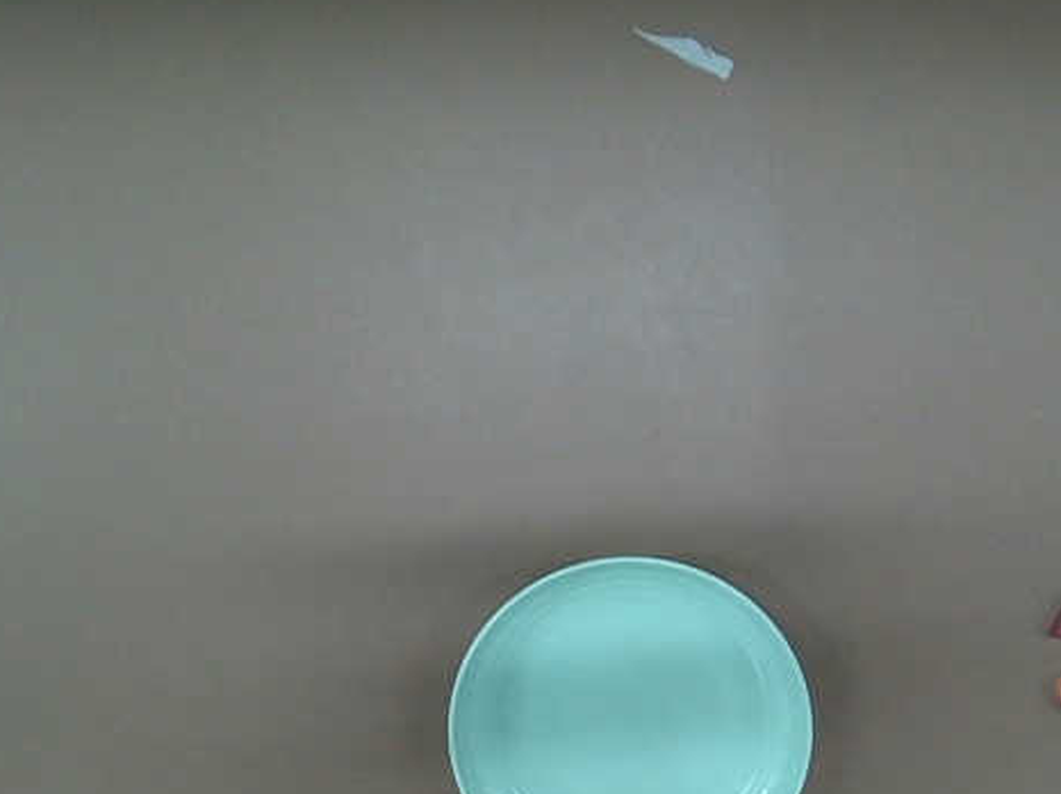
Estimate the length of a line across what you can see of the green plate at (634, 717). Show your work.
Physical span: about 19.6 cm
Edges: (449, 730), (811, 730)
Span in pixels = 811 - 449 = 362 px
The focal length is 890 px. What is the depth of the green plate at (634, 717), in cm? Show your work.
Depth = focal length * physical span / span in pixels = 890 * 19.6 / 362 = 48.2 cm
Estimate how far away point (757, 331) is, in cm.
47.3
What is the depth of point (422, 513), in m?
0.486
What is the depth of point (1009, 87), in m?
0.457
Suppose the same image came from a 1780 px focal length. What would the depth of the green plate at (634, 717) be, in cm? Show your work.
Depth = focal length * physical span / span in pixels = 1780 * 19.6 / 362 = 96.4 cm
